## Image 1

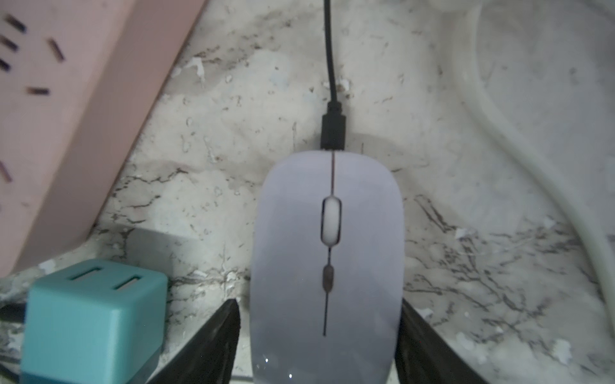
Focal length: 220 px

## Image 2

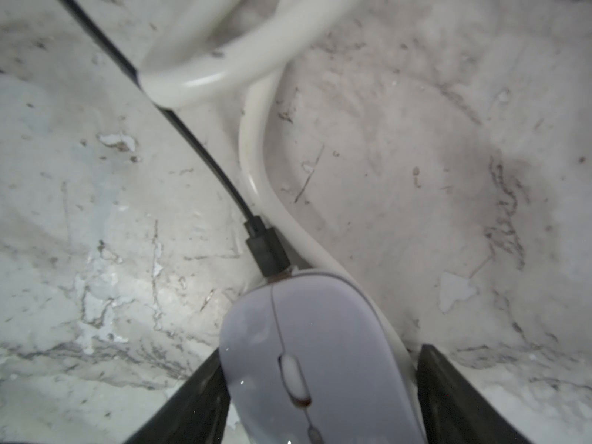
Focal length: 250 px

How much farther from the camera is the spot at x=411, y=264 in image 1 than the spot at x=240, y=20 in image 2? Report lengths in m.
0.025
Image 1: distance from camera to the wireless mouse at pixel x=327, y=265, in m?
0.077
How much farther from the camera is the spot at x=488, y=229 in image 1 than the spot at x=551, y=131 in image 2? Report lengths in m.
0.022
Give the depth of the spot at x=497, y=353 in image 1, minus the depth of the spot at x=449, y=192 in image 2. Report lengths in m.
0.021
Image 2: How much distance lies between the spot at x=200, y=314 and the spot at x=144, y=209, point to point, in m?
0.040
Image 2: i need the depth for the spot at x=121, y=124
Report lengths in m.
0.083
